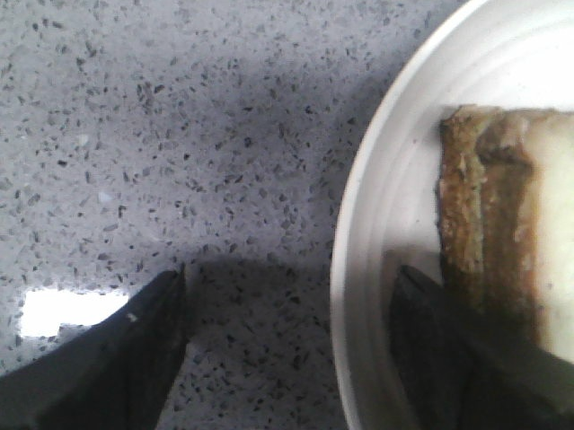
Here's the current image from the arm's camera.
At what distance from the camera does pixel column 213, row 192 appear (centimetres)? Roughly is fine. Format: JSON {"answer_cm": 13}
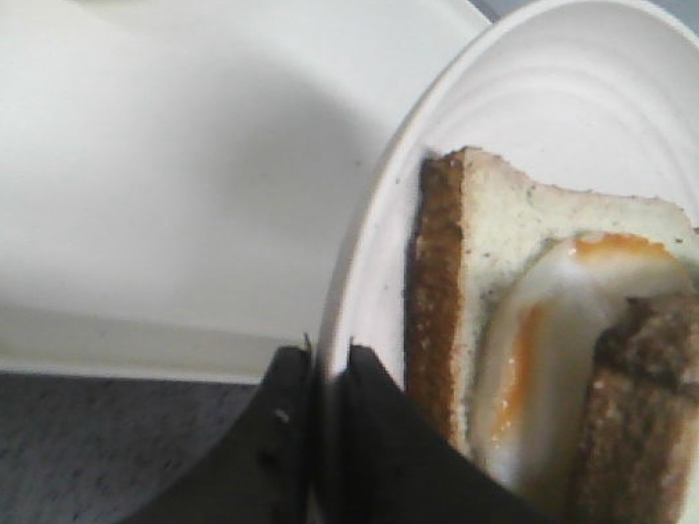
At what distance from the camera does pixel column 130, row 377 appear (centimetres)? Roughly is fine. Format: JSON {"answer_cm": 21}
